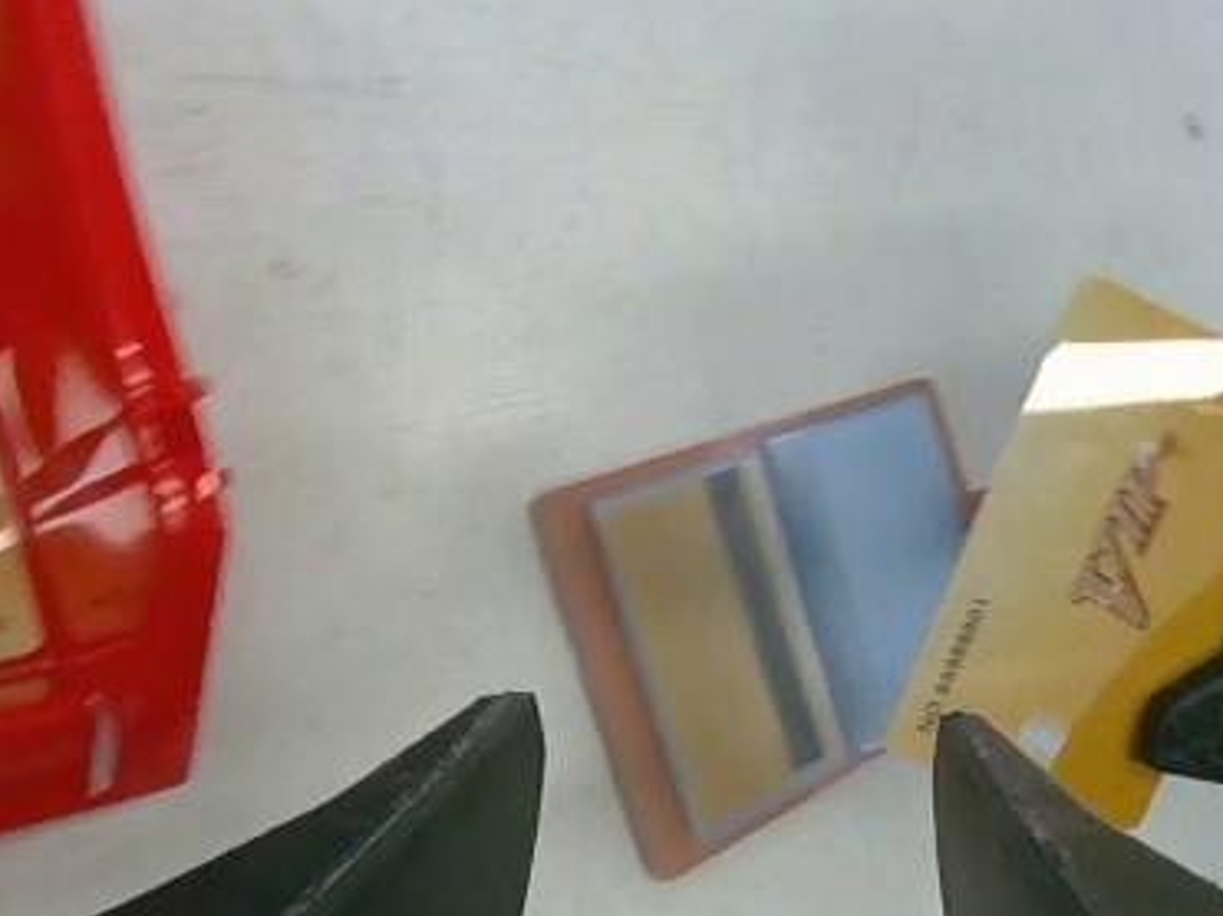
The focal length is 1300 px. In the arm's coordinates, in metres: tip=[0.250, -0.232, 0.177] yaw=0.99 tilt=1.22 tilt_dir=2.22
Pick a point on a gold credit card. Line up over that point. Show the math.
Gold credit card: at (1158, 449)
Going straight down, the gripper lands at: (233, 780)
Offset right in the image ≈ 0.086 m
Offset up in the image ≈ 0.053 m
Image right, in the arm's axes = (cos(yaw), sin(yaw)) = (cos(0.99), sin(0.99)) = (0.549, 0.836)
Image up, in the arm's axes = (-sin(yaw), cos(yaw)) = (-0.836, 0.549)
Move = offset right × image right + offset up × image up = 0.086 × (0.549, 0.836) + 0.053 × (-0.836, 0.549) = (0.003, 0.101) m
Target = tip + move = (0.250, -0.232) + (0.003, 0.101) = (0.253, -0.131) m
Length of the move = √(0.003² + 0.101²) = 0.101 m
Lined up to begin with (within 0.02 m)? 0.101 ≥ 0.02, so no
